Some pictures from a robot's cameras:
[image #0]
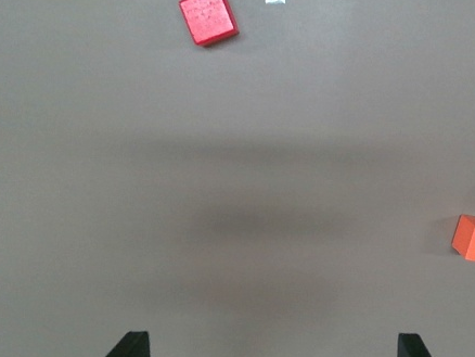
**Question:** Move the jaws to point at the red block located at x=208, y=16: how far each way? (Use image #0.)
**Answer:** Move the gripper 3.6 inches left and 8.6 inches up.

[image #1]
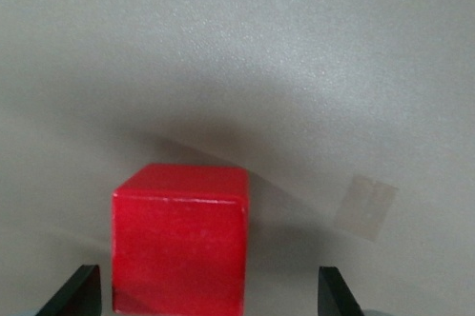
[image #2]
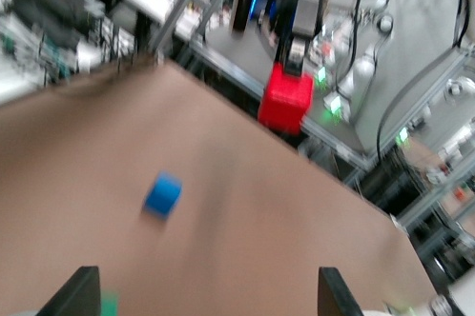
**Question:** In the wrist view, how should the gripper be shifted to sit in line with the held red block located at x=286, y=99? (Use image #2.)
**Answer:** Correction is 2.3 inches right and 3.1 inches up.

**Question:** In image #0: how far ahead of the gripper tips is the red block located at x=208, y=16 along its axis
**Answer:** That'd be 12.5 inches.

